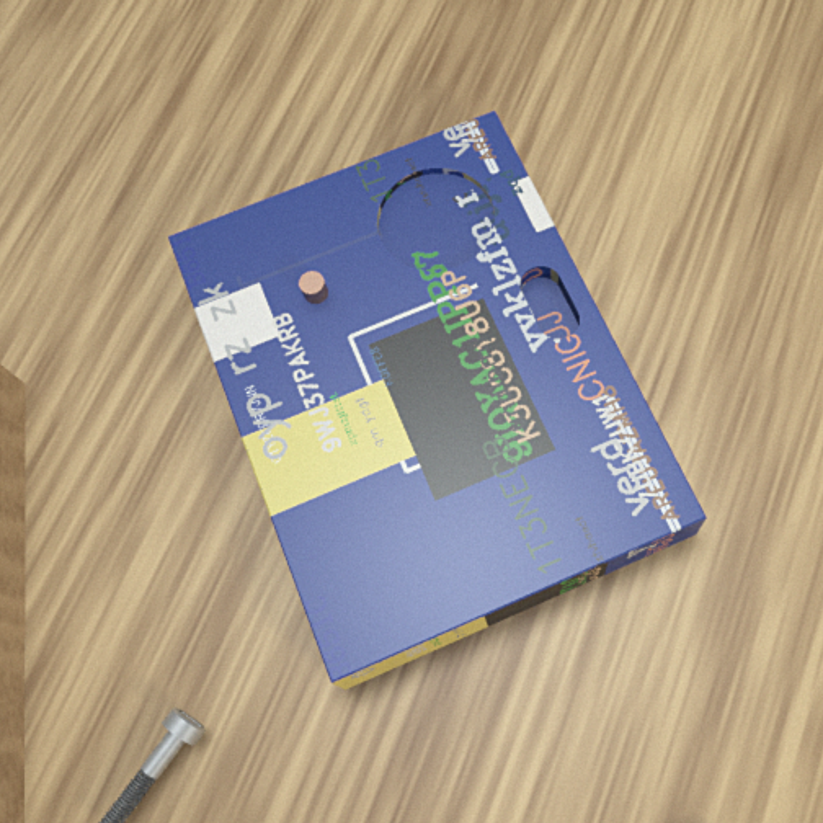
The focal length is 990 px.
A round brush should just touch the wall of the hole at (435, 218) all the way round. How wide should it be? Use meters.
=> 0.04
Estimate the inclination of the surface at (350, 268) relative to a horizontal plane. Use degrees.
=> 0
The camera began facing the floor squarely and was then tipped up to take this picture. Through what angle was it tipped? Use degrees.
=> 22
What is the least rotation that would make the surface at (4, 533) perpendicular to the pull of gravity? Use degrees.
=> 89
